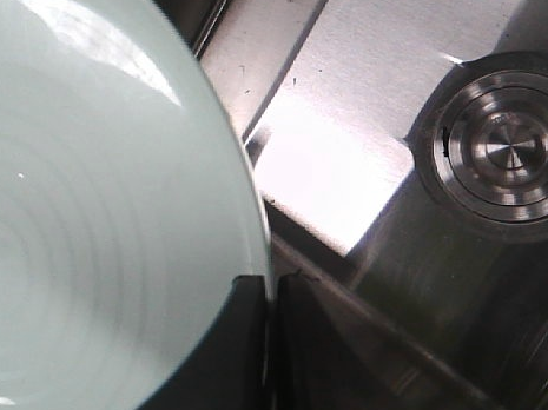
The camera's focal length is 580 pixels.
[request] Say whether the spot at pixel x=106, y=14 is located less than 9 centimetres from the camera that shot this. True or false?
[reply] false
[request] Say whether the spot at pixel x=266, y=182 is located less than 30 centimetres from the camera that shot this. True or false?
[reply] false
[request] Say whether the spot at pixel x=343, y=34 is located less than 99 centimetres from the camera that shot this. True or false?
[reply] true
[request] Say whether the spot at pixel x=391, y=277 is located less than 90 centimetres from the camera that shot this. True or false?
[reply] true
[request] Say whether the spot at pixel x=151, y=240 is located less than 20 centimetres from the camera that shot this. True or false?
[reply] true
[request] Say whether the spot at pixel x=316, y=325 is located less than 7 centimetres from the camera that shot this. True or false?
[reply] false
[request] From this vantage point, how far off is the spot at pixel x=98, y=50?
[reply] 13.3 centimetres
